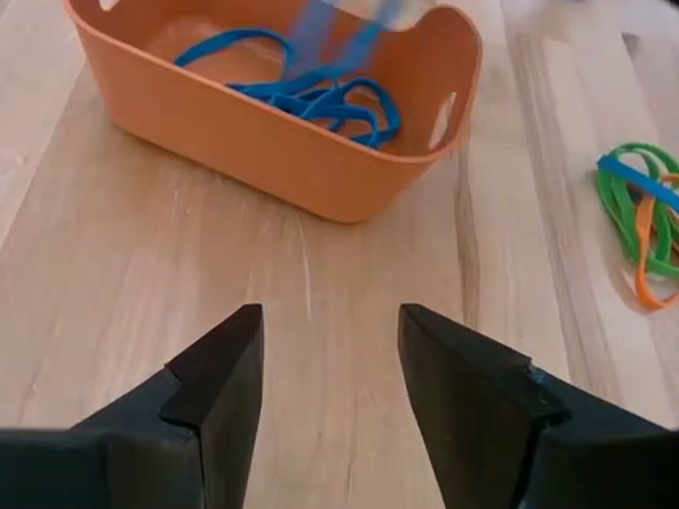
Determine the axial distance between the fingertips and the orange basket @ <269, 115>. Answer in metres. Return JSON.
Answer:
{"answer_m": 0.074}
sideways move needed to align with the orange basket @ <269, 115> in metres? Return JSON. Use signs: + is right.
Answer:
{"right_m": -0.016}
